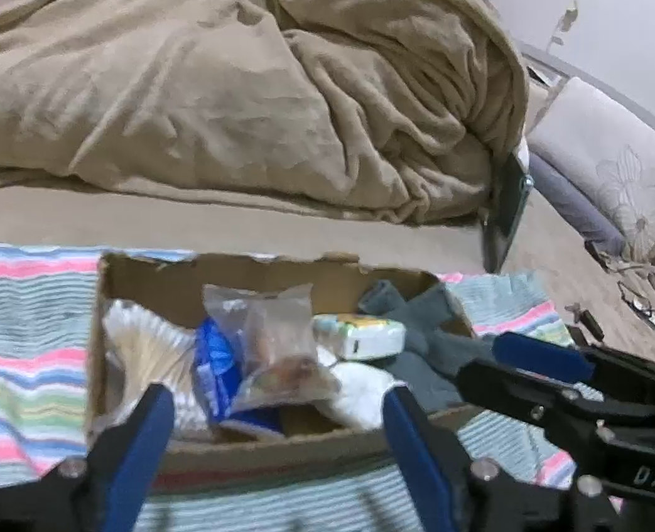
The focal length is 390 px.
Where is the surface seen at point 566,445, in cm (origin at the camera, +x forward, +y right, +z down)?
(10.2, 8.3, 5.7)

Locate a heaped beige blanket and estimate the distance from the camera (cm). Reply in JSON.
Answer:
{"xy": [184, 91], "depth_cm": 37.7}

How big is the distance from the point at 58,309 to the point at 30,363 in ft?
0.154

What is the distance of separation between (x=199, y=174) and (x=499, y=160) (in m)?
0.542

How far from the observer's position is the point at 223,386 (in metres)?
0.193

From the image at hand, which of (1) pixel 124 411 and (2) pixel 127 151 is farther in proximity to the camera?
(2) pixel 127 151

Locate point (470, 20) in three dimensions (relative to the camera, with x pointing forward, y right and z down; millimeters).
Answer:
(433, 210, -343)

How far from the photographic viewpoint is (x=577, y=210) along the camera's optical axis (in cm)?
106.6

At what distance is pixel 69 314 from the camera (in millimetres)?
233

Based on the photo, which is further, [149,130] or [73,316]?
[149,130]

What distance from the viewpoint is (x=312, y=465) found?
0.217 m

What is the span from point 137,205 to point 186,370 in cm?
26.9

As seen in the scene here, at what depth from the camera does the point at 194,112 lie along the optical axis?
0.386 meters

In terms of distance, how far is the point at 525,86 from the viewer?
0.507m

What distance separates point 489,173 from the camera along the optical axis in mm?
660

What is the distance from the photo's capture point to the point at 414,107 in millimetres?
496

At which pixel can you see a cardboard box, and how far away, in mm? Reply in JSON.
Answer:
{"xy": [278, 446], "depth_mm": 164}

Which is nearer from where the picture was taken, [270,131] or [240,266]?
[240,266]

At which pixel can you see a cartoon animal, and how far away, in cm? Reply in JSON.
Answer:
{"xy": [363, 333], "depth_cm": 24.3}

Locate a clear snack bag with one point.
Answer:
(278,336)

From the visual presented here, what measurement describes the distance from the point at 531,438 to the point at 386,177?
0.367 metres
